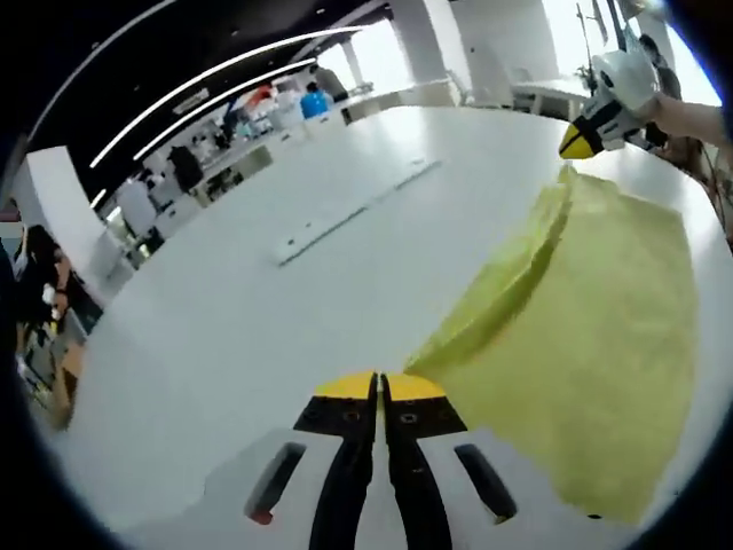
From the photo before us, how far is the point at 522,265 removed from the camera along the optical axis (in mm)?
166

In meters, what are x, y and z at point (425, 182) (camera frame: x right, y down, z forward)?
(0.065, -0.118, 0.310)

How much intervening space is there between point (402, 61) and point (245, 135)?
362.6 centimetres

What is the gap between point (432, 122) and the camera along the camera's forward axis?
1.840 ft

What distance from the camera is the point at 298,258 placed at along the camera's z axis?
265 millimetres

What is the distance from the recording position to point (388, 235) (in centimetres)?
24.8

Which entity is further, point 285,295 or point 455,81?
point 455,81

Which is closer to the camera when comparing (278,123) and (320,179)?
(320,179)

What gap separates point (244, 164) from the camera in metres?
3.562

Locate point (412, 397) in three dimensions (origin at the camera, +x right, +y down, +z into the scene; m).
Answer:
(0.014, 0.051, 0.088)

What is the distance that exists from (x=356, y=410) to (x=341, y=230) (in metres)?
0.225

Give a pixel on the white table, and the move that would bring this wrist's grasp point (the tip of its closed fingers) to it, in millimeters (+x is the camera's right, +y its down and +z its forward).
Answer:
(229, 344), offset (-142, 22, 75)

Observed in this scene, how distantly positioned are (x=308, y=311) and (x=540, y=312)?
0.183m

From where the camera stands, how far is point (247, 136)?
4.131m

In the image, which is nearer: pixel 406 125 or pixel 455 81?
pixel 406 125

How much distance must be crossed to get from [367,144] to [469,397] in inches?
21.91

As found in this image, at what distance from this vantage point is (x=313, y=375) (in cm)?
15.8

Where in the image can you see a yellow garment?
(584, 332)

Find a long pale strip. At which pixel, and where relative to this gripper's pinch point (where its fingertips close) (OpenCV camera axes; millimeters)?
(355, 212), offset (-24, -123, 175)

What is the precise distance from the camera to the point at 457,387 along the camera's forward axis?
123 mm
